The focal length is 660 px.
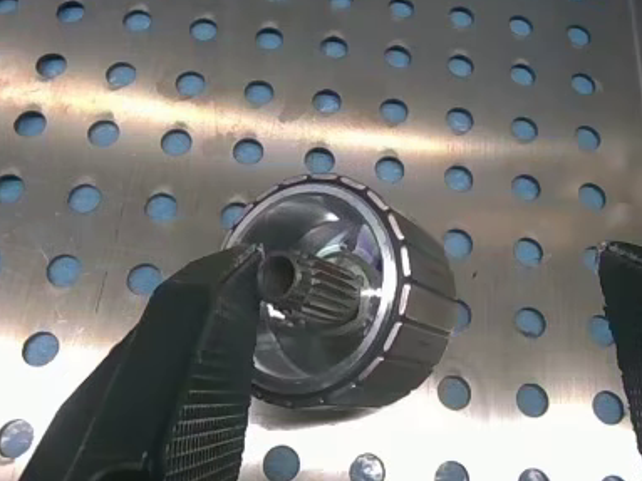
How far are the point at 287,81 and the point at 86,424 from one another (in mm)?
133

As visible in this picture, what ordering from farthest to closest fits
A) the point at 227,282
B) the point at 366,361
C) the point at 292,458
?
the point at 292,458 → the point at 366,361 → the point at 227,282

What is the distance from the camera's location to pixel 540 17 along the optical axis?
19.5 centimetres

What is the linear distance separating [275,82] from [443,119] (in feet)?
0.16

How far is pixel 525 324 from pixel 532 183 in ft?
0.13

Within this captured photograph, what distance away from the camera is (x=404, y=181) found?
0.575 ft

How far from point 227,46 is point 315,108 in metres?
0.03

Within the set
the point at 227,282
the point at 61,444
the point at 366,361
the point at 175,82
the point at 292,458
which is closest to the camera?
the point at 61,444

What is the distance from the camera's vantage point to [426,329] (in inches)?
5.11

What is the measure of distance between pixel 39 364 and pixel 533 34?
0.16 metres

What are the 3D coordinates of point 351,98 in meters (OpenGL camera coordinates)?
(0.008, 0.040, -0.183)

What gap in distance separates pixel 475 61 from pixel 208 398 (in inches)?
5.68

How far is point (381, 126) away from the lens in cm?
18.0

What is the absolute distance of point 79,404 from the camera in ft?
0.23

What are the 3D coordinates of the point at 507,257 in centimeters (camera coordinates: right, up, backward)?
(4.8, -0.4, -16.9)

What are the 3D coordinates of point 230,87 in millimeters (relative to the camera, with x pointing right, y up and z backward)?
(-25, 42, -182)

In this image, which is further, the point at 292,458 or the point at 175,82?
the point at 175,82

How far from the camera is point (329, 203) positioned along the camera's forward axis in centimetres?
13.1

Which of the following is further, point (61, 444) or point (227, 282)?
point (227, 282)

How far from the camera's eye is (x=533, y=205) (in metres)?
0.17

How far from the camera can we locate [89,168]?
0.563 ft

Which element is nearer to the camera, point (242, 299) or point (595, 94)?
point (242, 299)

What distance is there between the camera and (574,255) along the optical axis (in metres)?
0.17
